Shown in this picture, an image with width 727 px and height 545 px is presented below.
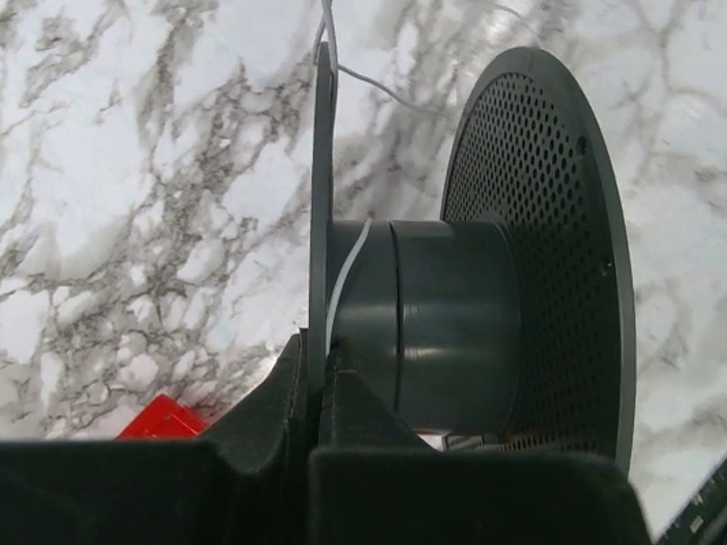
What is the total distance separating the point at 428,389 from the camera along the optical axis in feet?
0.53

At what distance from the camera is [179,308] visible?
14.81 inches

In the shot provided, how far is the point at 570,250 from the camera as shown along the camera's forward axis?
0.13 m

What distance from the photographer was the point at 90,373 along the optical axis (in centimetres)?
38.2

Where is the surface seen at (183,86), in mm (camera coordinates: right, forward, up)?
(-125, 368, 129)

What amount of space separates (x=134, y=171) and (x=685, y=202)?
373 millimetres

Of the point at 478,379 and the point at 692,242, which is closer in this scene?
the point at 478,379

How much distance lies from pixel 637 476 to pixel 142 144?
0.41 metres

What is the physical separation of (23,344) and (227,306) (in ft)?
0.52

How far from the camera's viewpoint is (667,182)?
0.35 meters

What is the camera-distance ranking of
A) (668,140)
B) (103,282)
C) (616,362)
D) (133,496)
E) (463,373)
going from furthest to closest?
1. (103,282)
2. (668,140)
3. (463,373)
4. (616,362)
5. (133,496)

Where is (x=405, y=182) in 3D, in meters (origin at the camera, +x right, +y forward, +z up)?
(0.028, 0.363, 0.061)

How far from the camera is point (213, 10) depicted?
14.35 inches

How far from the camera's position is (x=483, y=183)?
19.9cm

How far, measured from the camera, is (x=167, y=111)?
14.56 inches

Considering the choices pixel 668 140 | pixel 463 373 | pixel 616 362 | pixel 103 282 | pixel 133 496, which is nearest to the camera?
pixel 133 496

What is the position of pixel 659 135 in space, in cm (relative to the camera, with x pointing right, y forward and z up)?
(19.2, 35.2, 8.9)

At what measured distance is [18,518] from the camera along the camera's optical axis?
3.0cm

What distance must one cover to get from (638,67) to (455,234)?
0.26m

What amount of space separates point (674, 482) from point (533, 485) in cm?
40.7

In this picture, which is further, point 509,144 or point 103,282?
point 103,282

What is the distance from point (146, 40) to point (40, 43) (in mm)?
79

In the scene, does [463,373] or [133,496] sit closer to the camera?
[133,496]
